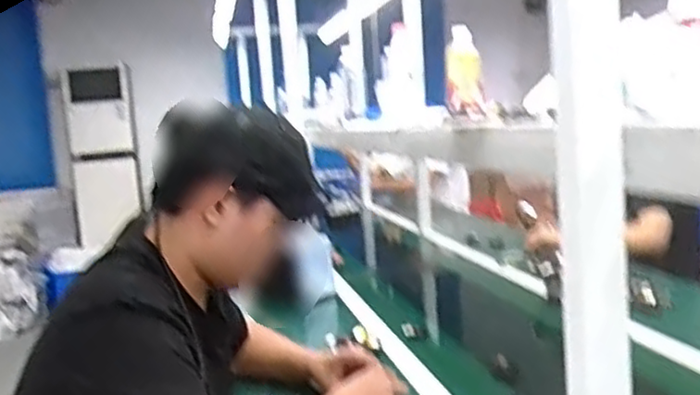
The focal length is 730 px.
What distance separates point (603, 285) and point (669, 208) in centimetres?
155.0

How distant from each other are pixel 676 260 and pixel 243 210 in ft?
5.128

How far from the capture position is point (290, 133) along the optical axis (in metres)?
0.999

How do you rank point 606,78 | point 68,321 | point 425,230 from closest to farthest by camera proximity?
point 606,78
point 68,321
point 425,230

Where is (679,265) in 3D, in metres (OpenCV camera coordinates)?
(0.930, 0.192, 2.060)

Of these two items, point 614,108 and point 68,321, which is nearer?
point 614,108

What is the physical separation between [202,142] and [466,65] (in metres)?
0.547

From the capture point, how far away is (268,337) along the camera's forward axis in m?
1.281

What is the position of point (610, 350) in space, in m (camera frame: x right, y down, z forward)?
(0.221, 0.130, 0.620)

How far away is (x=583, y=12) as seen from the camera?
0.573 metres

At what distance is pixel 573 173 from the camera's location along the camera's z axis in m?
0.599

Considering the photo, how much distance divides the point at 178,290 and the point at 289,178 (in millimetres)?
233

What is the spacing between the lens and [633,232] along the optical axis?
74.64 inches

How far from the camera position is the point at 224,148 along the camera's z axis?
3.862 ft

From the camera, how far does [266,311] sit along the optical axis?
158.8 centimetres

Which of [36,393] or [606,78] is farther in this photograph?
[36,393]

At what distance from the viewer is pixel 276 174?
100.9 cm

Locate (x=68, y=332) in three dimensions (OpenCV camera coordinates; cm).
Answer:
(-33.6, 16.1, 87.3)

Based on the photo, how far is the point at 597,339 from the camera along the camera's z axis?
24.36 inches

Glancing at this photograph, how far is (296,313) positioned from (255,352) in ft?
1.206

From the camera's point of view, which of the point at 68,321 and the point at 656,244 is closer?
the point at 68,321

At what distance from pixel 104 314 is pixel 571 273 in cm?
55.9

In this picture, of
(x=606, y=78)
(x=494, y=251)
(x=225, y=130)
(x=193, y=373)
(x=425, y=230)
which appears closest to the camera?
(x=606, y=78)
